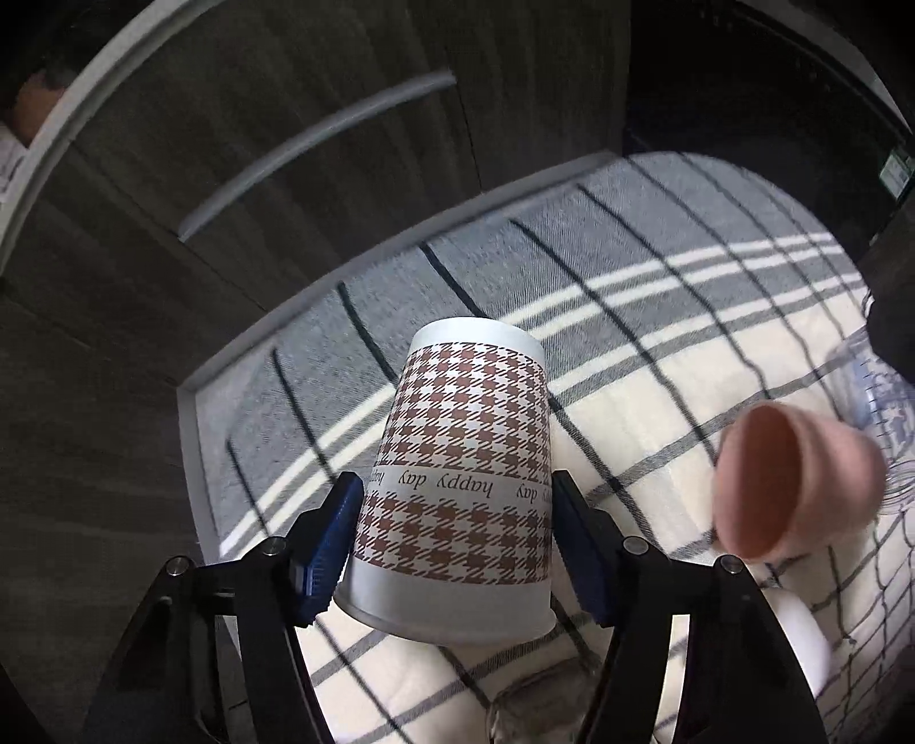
> Tell me how far into the scene the patterned paper cup sits, measured from the camera. In centimetres, please. Round it. Digits only.
8
> depth from camera for the checked cloth at pixel column 678, row 290
In centimetres, please. Round it. Digits only.
18
> Is the patterned paper cup small enough across to fit a 9 cm opening? Answer yes or no.
Yes
